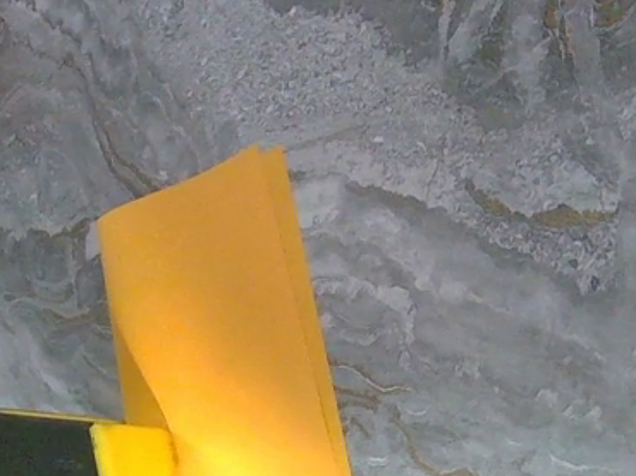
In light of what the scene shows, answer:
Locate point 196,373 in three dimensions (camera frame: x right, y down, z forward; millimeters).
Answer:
(-45, 50, 249)

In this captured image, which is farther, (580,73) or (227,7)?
(227,7)

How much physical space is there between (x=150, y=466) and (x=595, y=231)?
162mm

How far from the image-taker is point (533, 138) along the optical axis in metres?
0.167

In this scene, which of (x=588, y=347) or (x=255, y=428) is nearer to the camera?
(x=588, y=347)

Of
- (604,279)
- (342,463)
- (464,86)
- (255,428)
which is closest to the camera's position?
(604,279)

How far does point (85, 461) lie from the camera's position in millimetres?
206

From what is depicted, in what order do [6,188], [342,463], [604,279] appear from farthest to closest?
1. [6,188]
2. [342,463]
3. [604,279]

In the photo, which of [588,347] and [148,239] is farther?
[148,239]

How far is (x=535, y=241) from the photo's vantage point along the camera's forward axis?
0.547ft

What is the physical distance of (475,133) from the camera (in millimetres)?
178

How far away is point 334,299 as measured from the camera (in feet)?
0.690

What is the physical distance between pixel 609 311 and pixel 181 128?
174 mm

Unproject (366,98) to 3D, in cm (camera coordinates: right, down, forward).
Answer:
(1.5, -4.2, 20.3)

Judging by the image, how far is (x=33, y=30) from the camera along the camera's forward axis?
1.145 feet

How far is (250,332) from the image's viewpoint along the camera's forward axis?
9.12 inches

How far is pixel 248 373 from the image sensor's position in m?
0.231

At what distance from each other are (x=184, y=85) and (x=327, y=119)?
77 mm

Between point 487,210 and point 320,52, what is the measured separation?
3.11 inches

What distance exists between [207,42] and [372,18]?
78 millimetres

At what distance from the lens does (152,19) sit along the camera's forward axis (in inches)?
10.95

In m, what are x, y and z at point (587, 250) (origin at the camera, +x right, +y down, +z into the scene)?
(0.064, 0.003, 0.158)

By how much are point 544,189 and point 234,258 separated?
0.375 feet
